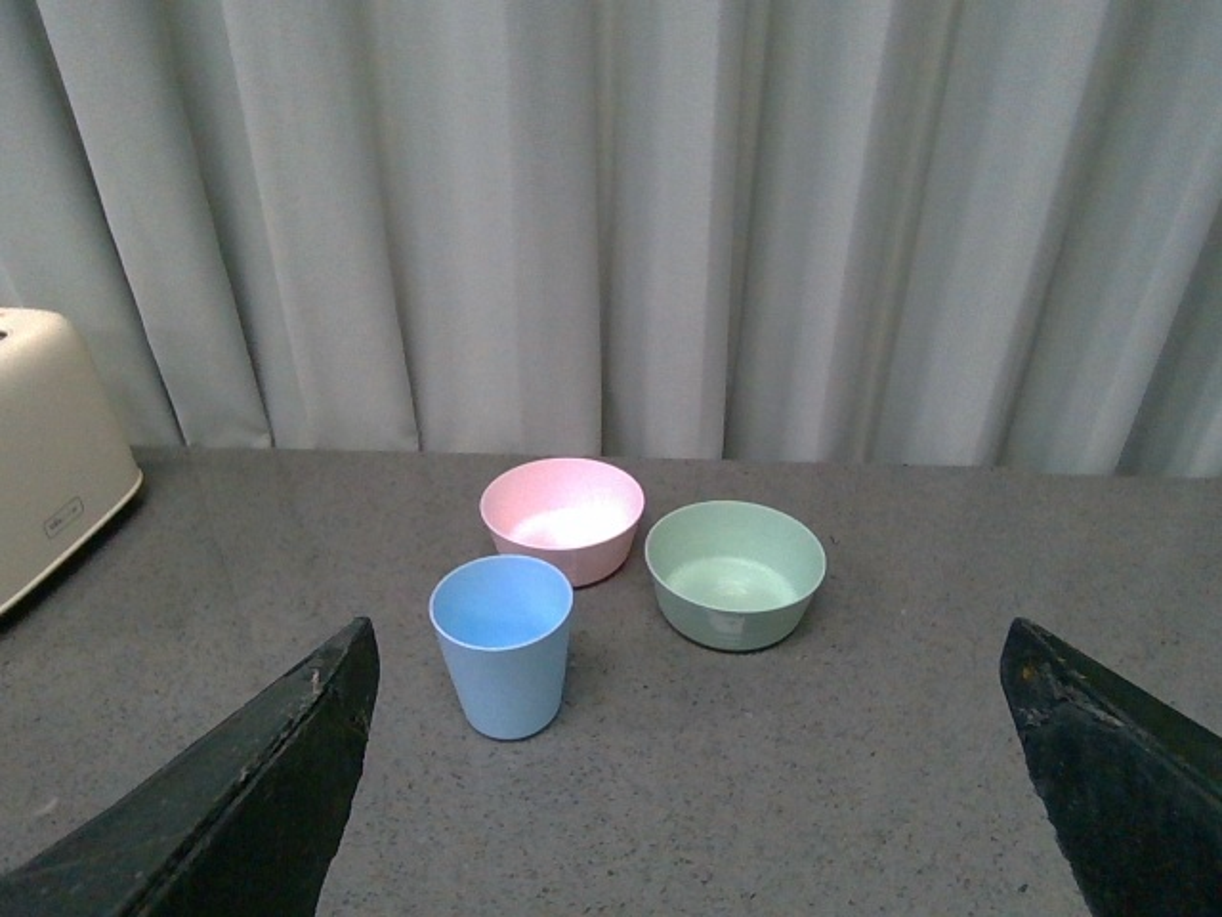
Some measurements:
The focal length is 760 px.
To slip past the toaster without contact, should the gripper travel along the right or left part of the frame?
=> right
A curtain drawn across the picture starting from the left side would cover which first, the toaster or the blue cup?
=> the toaster
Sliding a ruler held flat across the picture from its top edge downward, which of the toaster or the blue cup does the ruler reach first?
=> the toaster
